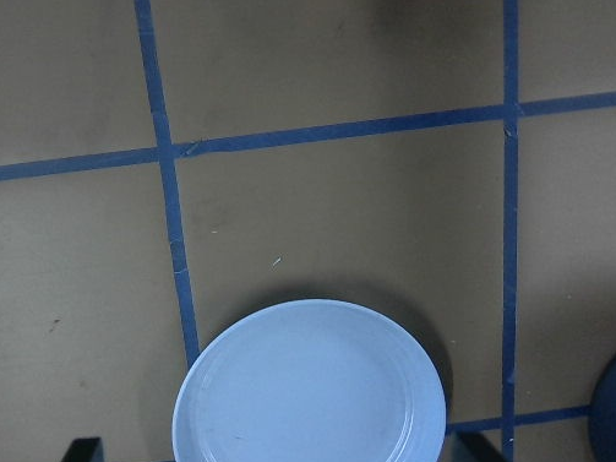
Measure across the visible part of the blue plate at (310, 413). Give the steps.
Real size ≈ 20.0 cm
Edge pixels: (173, 417), (446, 417)
Size in pixels = 446 − 173 = 273 px
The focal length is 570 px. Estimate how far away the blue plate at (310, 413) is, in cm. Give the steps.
Depth = focal length × real size ÷ size in pixels = 570 × 20.0 ÷ 273 = 41.8 cm
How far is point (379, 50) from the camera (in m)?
0.377
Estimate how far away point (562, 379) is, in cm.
44.1
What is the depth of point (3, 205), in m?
0.389
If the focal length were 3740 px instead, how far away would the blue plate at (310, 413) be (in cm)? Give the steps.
Depth = focal length × real size ÷ size in pixels = 3740 × 20.0 ÷ 273 = 274.0 cm
